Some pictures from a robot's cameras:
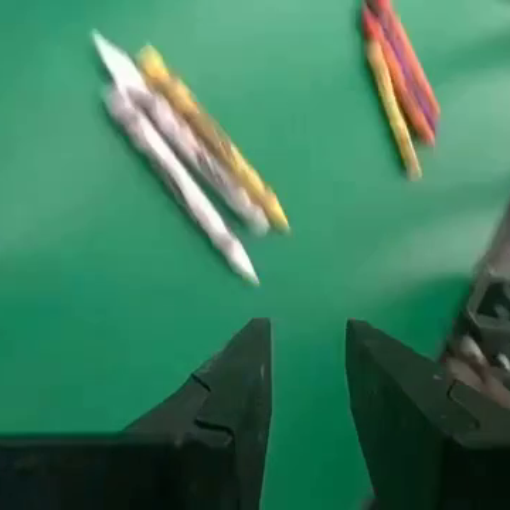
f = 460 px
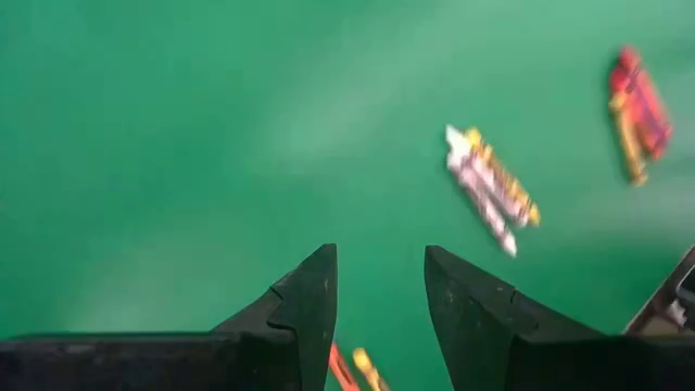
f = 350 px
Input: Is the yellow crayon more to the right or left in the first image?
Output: Left
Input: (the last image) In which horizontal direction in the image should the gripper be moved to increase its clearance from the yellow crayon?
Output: Left
